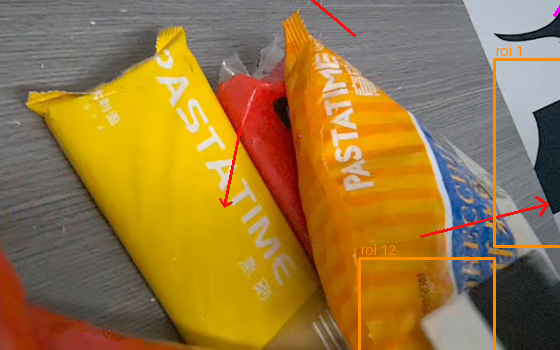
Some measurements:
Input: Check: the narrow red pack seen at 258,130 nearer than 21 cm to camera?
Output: no
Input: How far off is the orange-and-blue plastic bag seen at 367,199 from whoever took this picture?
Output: 23.1 cm
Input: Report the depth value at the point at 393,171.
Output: 23.9 cm
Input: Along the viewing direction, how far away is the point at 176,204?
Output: 22.1 cm
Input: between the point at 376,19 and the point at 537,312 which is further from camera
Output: the point at 376,19
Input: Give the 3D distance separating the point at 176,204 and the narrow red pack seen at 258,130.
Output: 6.7 cm
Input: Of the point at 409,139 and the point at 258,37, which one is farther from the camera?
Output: the point at 258,37
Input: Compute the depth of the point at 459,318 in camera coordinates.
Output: 17.3 cm
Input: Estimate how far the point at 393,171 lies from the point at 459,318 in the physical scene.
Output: 8.2 cm
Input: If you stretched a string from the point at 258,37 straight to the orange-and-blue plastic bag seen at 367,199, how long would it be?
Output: 14.9 cm
